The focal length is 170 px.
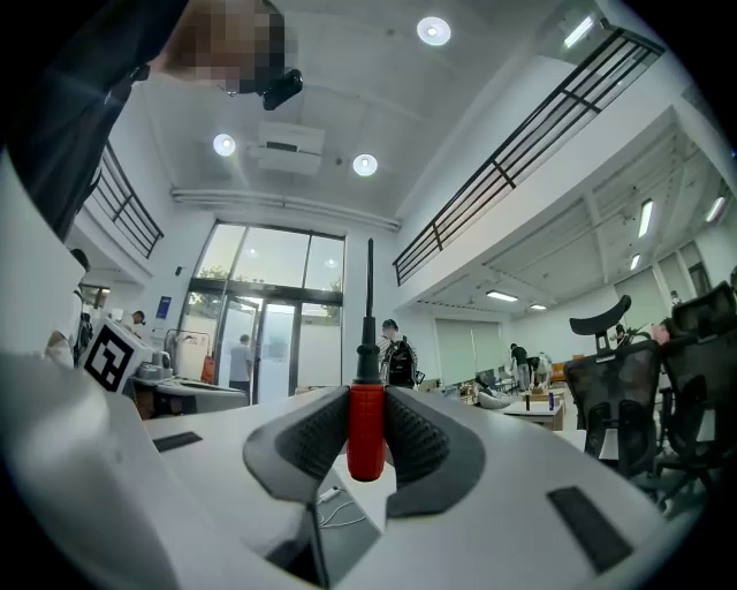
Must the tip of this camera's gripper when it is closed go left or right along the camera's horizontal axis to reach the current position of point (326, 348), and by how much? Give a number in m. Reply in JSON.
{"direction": "left", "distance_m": 0.920}

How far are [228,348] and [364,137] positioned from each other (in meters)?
5.311

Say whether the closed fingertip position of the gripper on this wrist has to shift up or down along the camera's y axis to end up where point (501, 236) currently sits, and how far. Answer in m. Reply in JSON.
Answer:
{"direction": "up", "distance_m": 0.803}

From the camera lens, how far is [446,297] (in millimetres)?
4144

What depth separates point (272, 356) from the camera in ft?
10.731

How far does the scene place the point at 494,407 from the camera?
12.310 feet

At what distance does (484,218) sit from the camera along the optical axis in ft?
6.554

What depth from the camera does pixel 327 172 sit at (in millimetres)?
3674

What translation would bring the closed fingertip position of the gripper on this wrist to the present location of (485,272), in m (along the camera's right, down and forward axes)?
(2.083, -0.493, 2.637)

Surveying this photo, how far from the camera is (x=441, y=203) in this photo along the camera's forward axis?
10.506ft

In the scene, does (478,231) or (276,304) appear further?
(276,304)

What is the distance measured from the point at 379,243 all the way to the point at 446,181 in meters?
2.297

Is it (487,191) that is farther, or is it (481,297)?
(481,297)

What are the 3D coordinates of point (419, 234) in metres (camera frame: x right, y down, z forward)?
(1.121, -1.378, 3.615)

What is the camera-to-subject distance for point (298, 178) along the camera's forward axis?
12.134ft

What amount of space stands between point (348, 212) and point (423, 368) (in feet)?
14.529

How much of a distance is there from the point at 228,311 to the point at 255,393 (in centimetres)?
182.9

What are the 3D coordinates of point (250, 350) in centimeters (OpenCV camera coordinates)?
(-246.7, 112.1, 314.0)

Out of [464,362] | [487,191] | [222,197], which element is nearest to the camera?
[487,191]

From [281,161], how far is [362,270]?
10.435 feet

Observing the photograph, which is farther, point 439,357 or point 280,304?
point 439,357

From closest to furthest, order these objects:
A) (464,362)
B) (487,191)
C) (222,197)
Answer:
(487,191), (222,197), (464,362)

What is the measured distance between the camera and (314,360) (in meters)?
3.517

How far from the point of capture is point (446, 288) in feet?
11.871

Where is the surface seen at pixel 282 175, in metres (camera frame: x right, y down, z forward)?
(-2.138, -3.023, 3.551)

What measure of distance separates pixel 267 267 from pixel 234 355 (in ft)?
6.833

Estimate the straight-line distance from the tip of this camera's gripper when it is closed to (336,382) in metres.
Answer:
3.890
